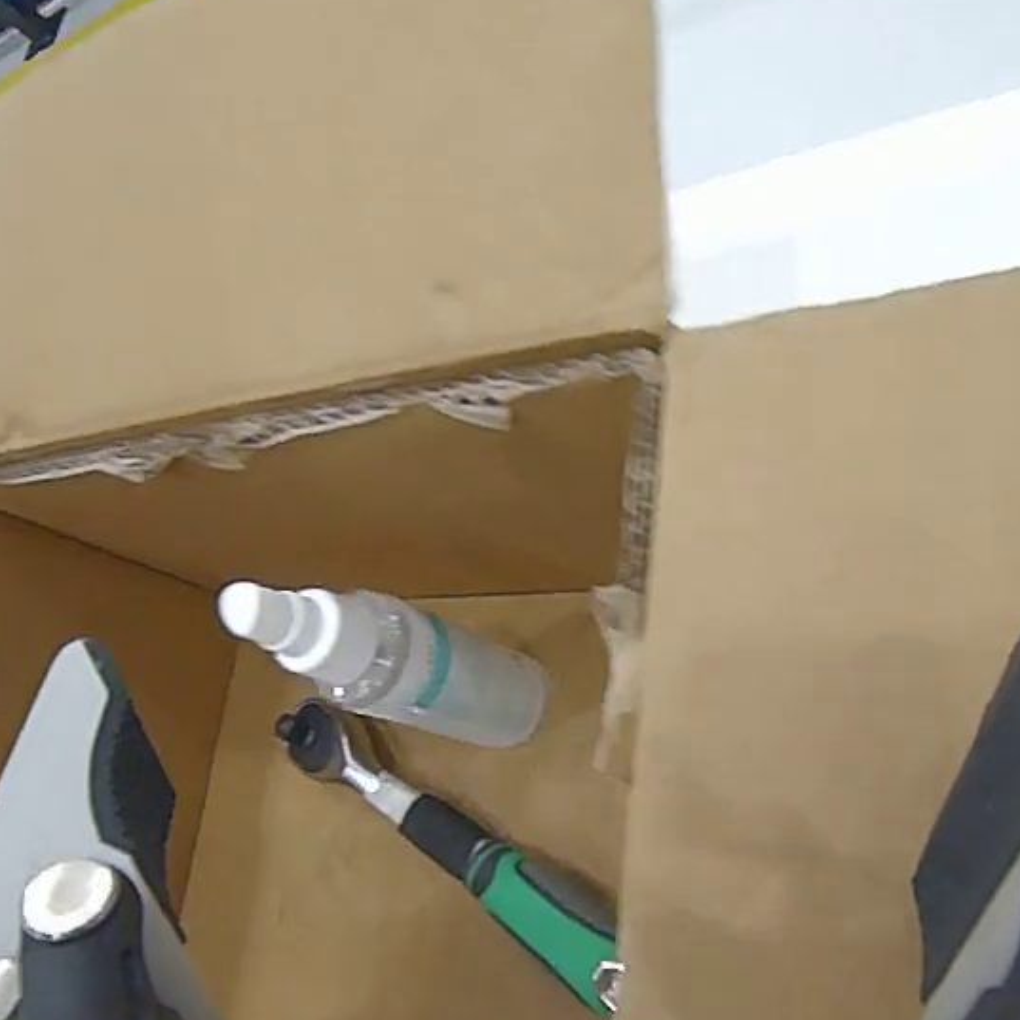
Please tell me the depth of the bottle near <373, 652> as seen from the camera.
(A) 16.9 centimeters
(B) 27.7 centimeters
B
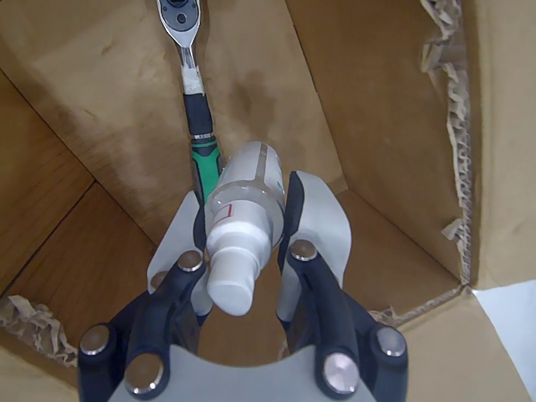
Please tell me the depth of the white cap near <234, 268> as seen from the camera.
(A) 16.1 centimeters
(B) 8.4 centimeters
B
